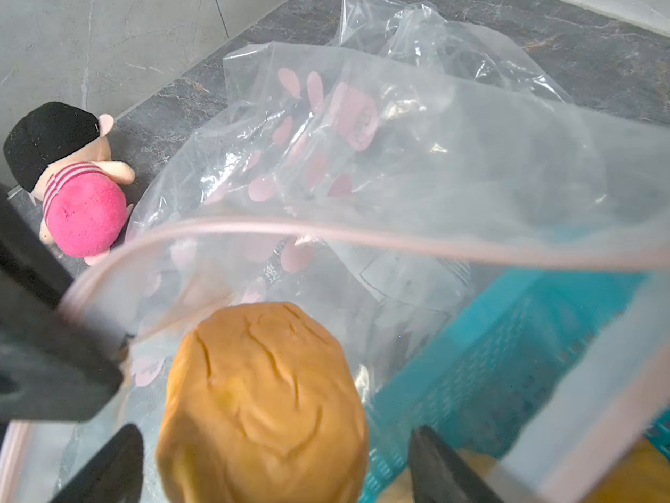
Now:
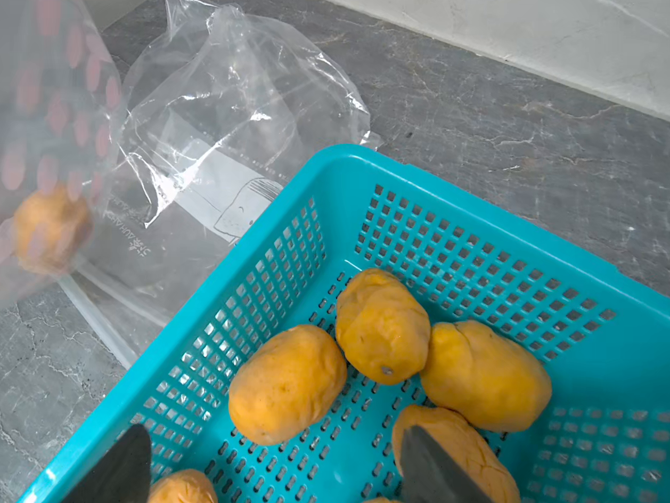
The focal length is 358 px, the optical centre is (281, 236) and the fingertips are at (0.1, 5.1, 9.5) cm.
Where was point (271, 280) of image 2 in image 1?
[450, 391]
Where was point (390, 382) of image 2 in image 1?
out of view
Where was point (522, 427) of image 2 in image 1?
out of view
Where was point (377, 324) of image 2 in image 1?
out of view
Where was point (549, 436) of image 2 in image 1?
out of view
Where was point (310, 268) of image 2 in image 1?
[492, 369]
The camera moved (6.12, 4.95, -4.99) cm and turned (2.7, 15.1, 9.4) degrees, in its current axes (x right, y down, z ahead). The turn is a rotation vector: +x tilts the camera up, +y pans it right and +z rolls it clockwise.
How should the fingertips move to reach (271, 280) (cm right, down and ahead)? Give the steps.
Match in image 1: (450, 391)
Lens distortion: small
With the camera's turn undone = (450, 391) rotated by (-2.7, -15.1, -9.4) degrees = (370, 376)
Parallax in x = 370 - 271 = 99 px
Pixels from centre = 370 - 281 = 89 px
Depth = (focal length * move right - pixels from centre * move ahead) / parallax = (358 * 6.12 - 89 * (-4.99)) / 99 = (2190.96 - (-444.11)) / 99 = 2635.07 / 99 = 26.6 cm
Right of the camera: about -0.7 cm
Down from the camera: about 3.0 cm
From the fingertips = (right, down, depth) - fingertips = (-0.7, 3.0, 26.6) - (0.1, 5.1, 9.5) = (-0.8, -2.1, 17.1) cm
If I closed now, would that point be between the fingertips? no
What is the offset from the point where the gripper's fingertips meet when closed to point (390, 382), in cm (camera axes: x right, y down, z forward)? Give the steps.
Match in image 1: out of view, so can't triangulate
Estimated depth: about 24.4 cm
Right of the camera: about 7.4 cm
Down from the camera: about 9.3 cm
From the fingertips = (right, down, depth) - fingertips = (7.4, 9.3, 24.4) - (0.1, 5.1, 9.5) = (7.3, 4.2, 14.9) cm
If I closed now, would that point be between the fingertips? no
